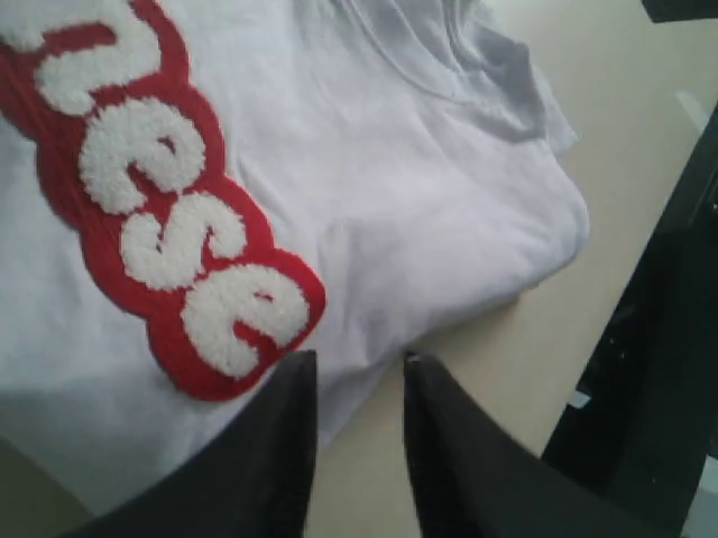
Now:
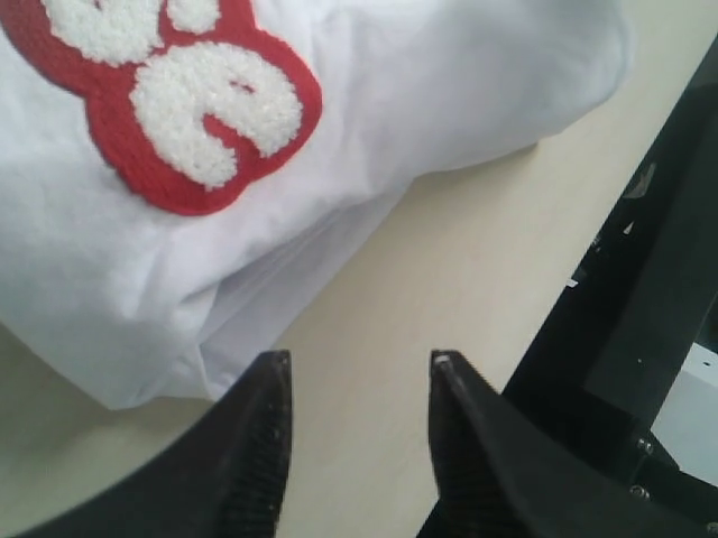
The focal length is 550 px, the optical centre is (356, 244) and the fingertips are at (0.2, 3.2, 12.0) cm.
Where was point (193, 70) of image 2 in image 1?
[227, 288]
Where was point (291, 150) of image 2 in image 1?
[301, 340]
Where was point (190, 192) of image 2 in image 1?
[222, 384]
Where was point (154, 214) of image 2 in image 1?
[194, 404]
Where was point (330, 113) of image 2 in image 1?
[332, 306]
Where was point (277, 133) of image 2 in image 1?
[290, 329]
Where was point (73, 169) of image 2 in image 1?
[136, 377]
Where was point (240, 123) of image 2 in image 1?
[262, 326]
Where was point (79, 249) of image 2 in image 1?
[136, 438]
